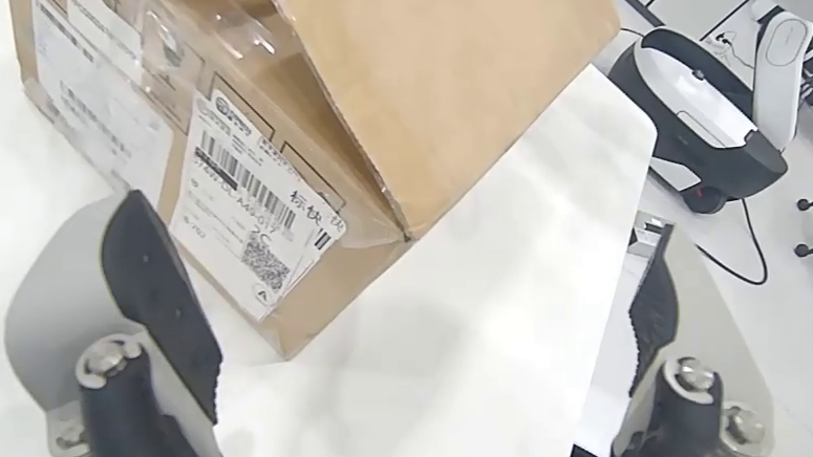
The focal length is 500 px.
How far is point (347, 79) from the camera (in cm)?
17.6
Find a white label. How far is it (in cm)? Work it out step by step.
Position in the image: (251, 220)
Endpoints: (186, 151), (304, 275)
Size in pixels = √((304 − 186)² + (275 − 151)²) = 171 px
Real size ≈ 7.8 cm
Depth = focal length × real size ÷ size in pixels = 500 × 7.8 ÷ 171 = 22.8 cm
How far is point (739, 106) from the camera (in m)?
1.893
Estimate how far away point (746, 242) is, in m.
2.109
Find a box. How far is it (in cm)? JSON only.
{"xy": [297, 31], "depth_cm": 16.6}
